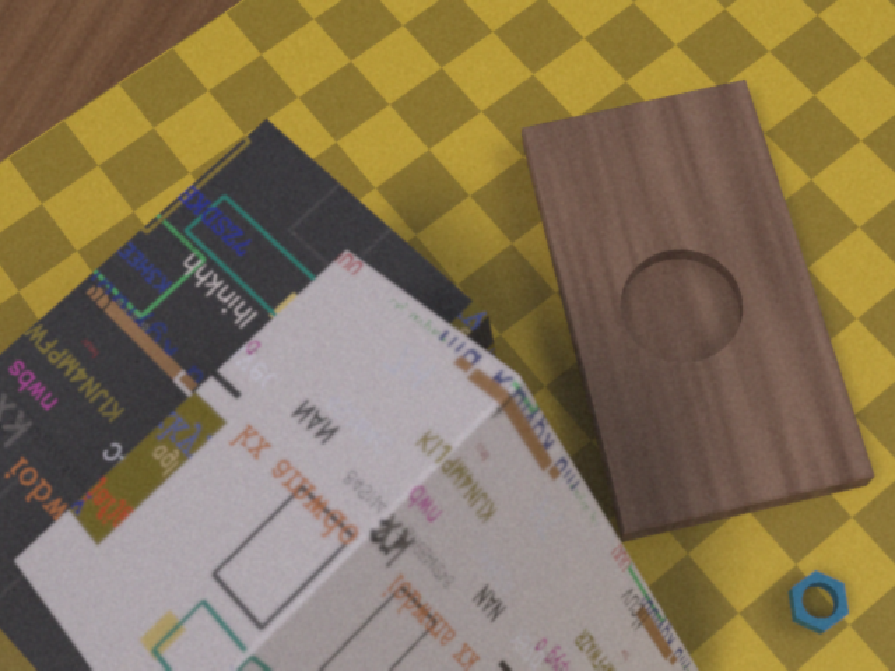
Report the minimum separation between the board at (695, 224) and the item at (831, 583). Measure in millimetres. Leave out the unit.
14
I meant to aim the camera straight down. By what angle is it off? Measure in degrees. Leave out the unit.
21
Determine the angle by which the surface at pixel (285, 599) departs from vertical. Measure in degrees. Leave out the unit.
67
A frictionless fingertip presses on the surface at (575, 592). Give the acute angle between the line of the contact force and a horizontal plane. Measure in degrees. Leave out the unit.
23
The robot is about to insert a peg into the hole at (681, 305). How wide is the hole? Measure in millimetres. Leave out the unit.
24
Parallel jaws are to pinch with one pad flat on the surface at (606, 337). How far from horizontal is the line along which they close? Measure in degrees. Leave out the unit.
90
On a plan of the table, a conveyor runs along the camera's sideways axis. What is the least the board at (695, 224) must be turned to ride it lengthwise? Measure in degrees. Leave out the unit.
79
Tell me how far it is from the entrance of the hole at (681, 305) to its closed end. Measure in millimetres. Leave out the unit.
5
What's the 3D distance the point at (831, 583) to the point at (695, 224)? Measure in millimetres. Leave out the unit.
75
